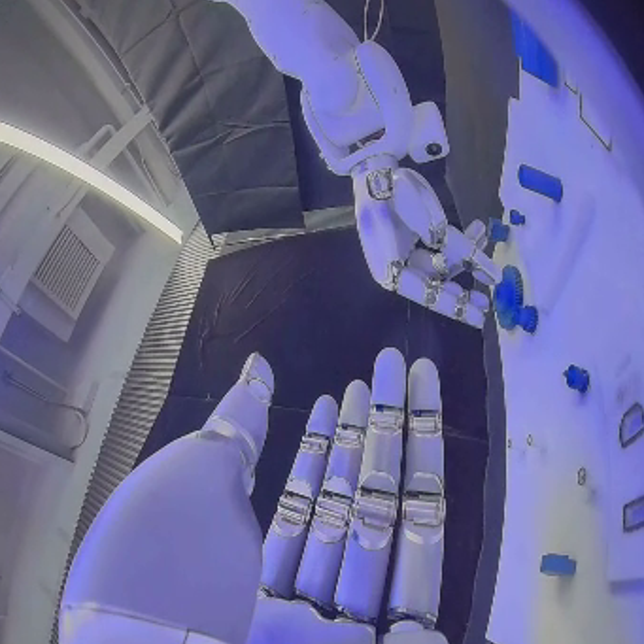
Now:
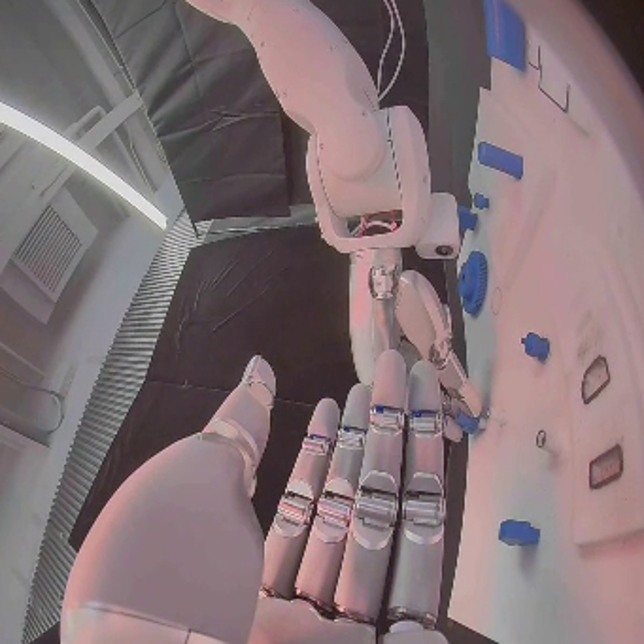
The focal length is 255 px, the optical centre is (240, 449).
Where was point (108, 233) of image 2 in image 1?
[125, 249]
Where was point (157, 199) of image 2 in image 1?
[172, 213]
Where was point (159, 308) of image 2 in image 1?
[179, 322]
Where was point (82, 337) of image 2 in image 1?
[103, 353]
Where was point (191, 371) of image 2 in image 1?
[214, 384]
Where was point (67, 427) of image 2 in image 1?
[91, 442]
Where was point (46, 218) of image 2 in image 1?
[63, 238]
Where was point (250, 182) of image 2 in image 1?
[264, 191]
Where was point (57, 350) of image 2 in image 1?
[79, 367]
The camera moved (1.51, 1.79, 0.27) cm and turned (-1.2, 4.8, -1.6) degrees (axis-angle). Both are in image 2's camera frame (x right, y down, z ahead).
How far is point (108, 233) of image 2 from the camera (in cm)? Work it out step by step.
Match in image 1: (125, 249)
Lens distortion: too large to triangulate
Estimated depth ≈ 180.4 cm
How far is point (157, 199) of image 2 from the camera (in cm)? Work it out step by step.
Match in image 1: (172, 213)
Lens distortion: too large to triangulate
Estimated depth ≈ 190.5 cm
